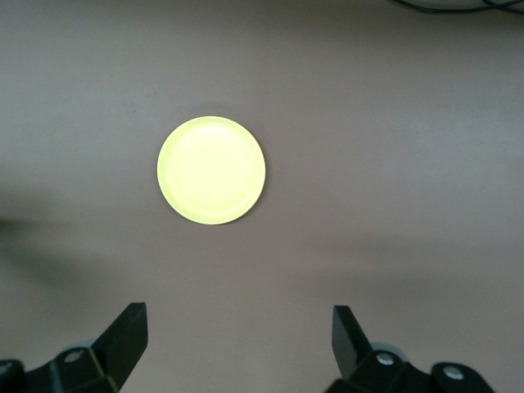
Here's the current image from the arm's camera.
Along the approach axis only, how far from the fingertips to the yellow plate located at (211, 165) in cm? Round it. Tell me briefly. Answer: Looks like 40cm.
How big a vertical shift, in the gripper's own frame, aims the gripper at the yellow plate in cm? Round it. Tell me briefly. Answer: I'd say 7cm up.
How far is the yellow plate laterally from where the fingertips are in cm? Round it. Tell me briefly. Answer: 8cm to the left.
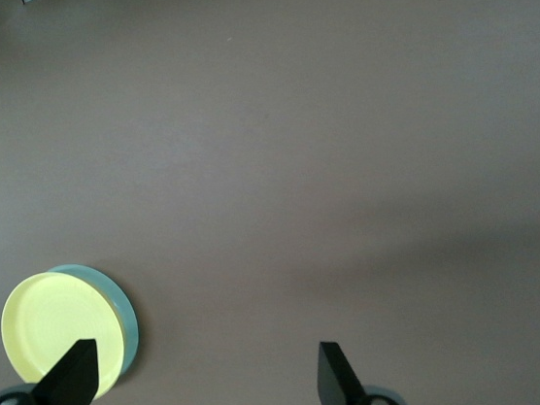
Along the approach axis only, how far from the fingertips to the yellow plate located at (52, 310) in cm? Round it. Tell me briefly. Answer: Looks like 35cm.
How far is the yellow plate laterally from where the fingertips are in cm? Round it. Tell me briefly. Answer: 24cm to the left.
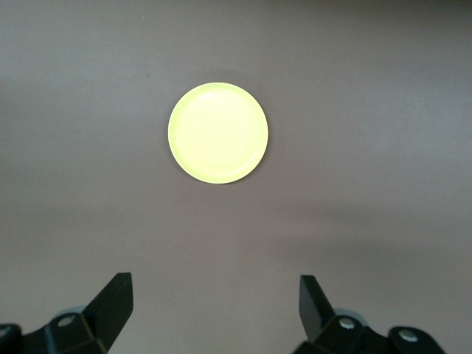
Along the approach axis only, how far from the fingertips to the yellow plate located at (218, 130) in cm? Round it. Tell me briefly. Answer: Looks like 39cm.
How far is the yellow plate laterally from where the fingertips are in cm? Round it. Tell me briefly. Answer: 2cm to the left.
